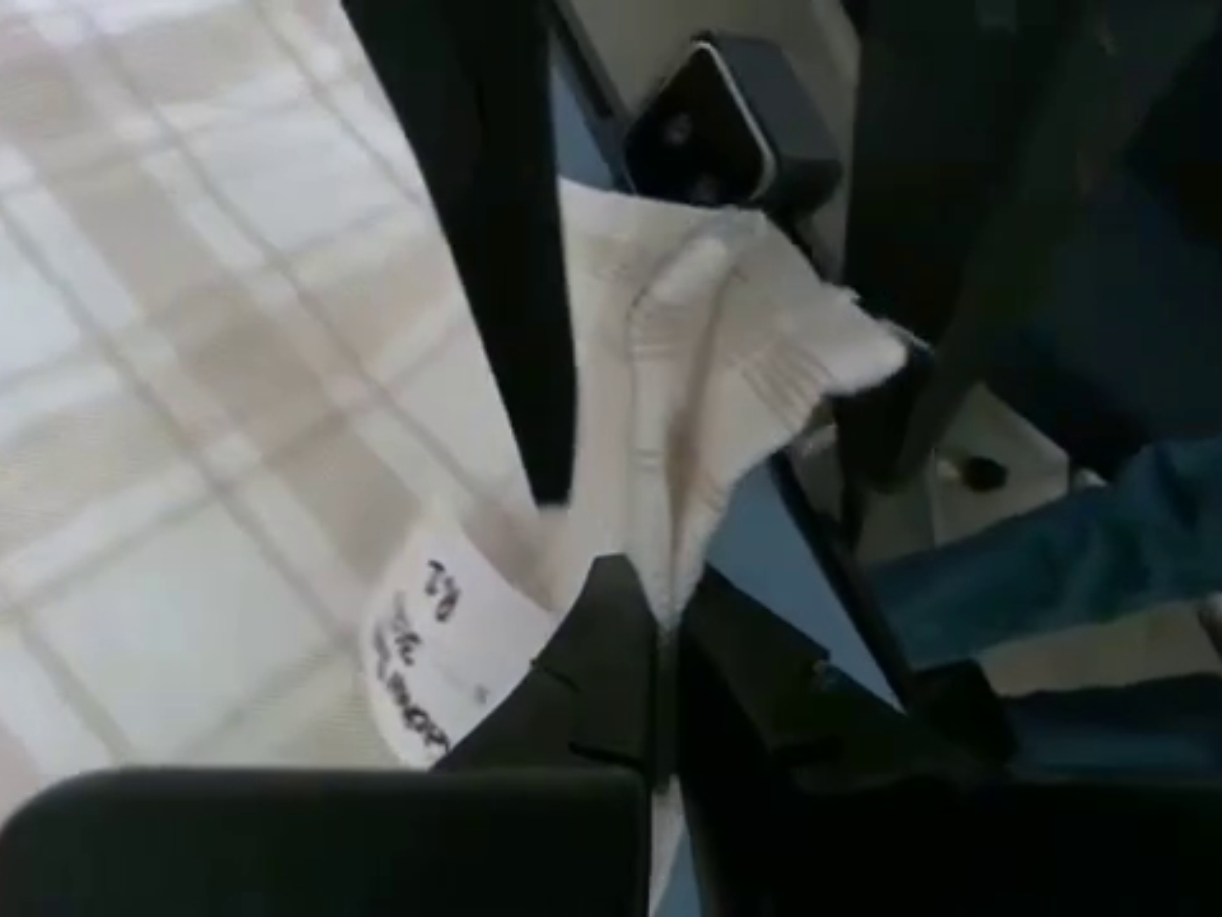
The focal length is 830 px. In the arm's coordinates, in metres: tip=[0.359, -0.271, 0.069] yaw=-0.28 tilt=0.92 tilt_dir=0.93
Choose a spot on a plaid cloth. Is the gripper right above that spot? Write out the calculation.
Plaid cloth: pixel (128, 403)
Where the gripper would land: (480, 711)
Offset right in the image ≈ -0.077 m
Offset up in the image ≈ 0.053 m
Image right, in the arm's axes = (cos(yaw), sin(yaw)) = (cos(-0.28), sin(-0.28)) = (0.961, -0.276)
Image up, in the arm's axes = (-sin(yaw), cos(yaw)) = (0.276, 0.961)
Move = offset right * image right + offset up * image up = -0.077 * (0.961, -0.276) + 0.053 * (0.276, 0.961) = (-0.059, 0.072) m
Target = tip + move = (0.359, -0.271) + (-0.059, 0.072) = (0.300, -0.199) m
Length of the move = sqrt((-0.059)^2 + 0.072^2) = 0.093 m
Lined up (within 0.02 m)? 0.093 >= 0.02, so no
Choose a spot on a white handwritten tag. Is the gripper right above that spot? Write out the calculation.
White handwritten tag: pixel (456, 632)
Where the gripper would land: (480, 711)
Offset right in the image ≈ -0.012 m
Offset up in the image ≈ 0.009 m
Image right, in the arm's axes = (cos(yaw), sin(yaw)) = (cos(-0.28), sin(-0.28)) = (0.961, -0.276)
Image up, in the arm's axes = (-sin(yaw), cos(yaw)) = (0.276, 0.961)
Move = offset right * image right + offset up * image up = -0.012 * (0.961, -0.276) + 0.009 * (0.276, 0.961) = (-0.009, 0.012) m
Target = tip + move = (0.359, -0.271) + (-0.009, 0.012) = (0.350, -0.259) m
Length of the move = sqrt((-0.009)^2 + 0.012^2) = 0.015 m
Lined up (within 0.02 m)? 0.015 < 0.02, so yes
